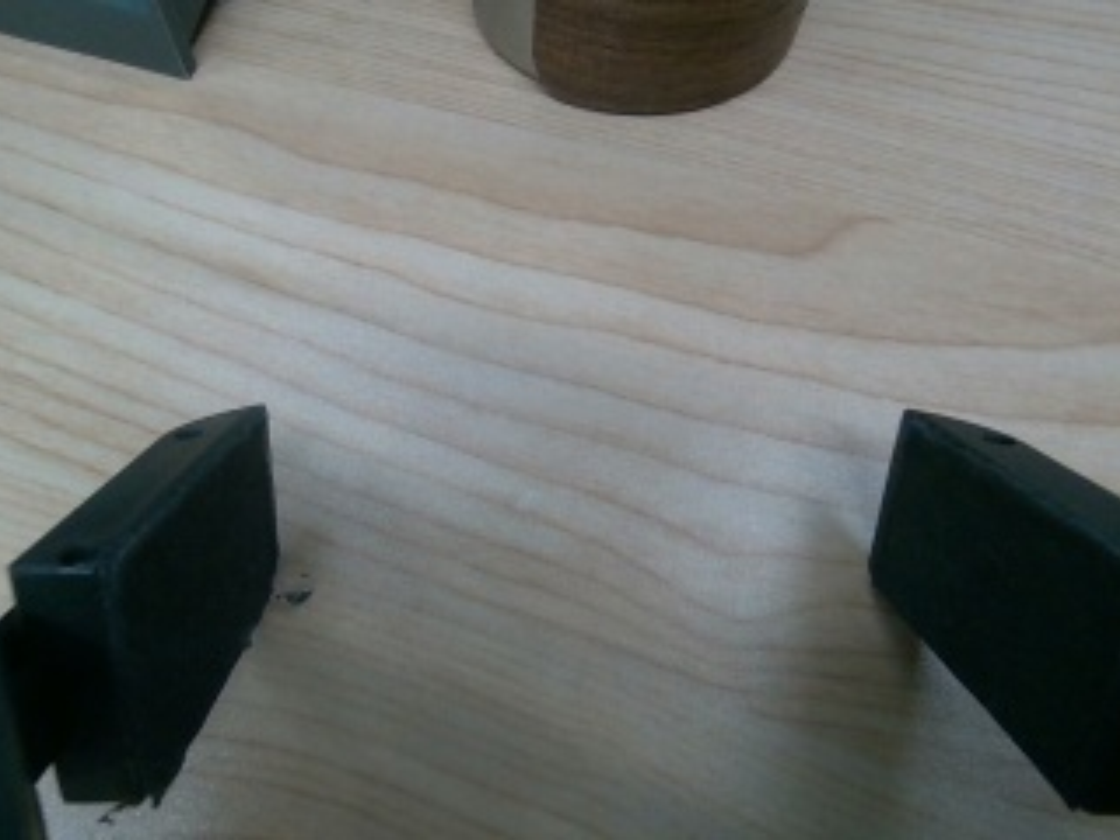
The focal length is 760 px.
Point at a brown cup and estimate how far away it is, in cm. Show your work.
Position in the image: (628, 57)
Endpoints: (505, 57), (782, 57)
Size in the image = 782 - 505 = 277 px
Actual size ~ 5.1 cm
Distance = focal length * actual size / size in the image = 760 * 5.1 / 277 = 14.0 cm
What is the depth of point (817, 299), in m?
0.122
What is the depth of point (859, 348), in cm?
11.8
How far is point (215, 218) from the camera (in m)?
0.131
